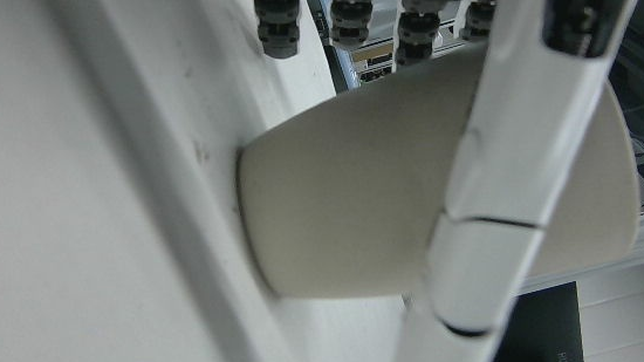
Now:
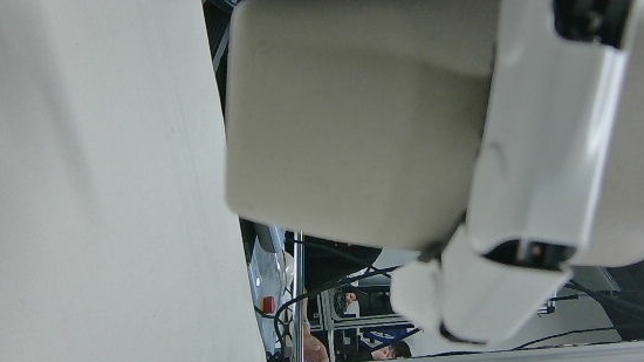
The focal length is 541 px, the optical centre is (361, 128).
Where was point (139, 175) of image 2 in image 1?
hidden
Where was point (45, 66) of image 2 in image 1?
hidden
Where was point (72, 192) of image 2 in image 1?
hidden
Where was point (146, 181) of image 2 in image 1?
hidden
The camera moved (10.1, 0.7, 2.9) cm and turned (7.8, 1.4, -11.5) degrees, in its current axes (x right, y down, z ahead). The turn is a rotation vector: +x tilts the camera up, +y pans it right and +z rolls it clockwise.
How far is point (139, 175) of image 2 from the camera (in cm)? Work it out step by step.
Match in image 1: hidden, so can't triangulate
Estimated depth ≈ 35.5 cm
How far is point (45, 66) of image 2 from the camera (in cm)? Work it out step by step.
Match in image 1: hidden, so can't triangulate
Estimated depth ≈ 25.6 cm
